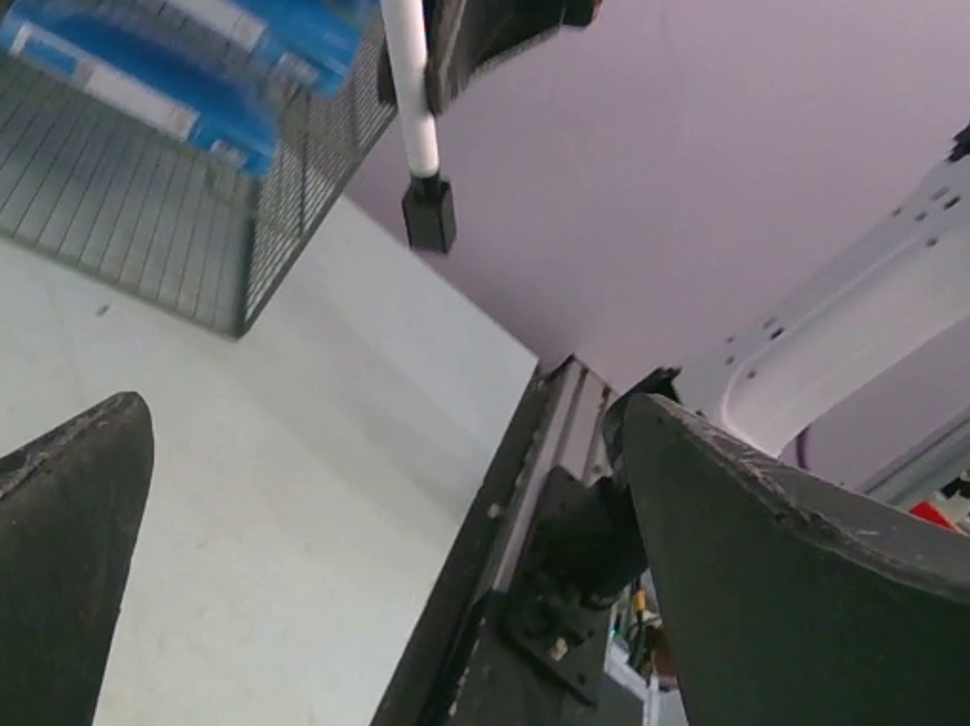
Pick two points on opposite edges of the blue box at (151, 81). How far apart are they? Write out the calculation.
Actual size: about 15.6 cm
Endpoints: (10, 13), (276, 142)
Size in the image = sqrt((276 - 10)^2 + (142 - 13)^2) = 296 px
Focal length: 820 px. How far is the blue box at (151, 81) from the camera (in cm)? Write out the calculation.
Distance = focal length * actual size / size in the image = 820 * 15.6 / 296 = 43.2 cm
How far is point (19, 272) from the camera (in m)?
0.459
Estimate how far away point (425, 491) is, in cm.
53.4
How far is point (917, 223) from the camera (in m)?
0.405
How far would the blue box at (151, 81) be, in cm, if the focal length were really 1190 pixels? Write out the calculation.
Distance = focal length * actual size / size in the image = 1190 * 15.6 / 296 = 62.7 cm
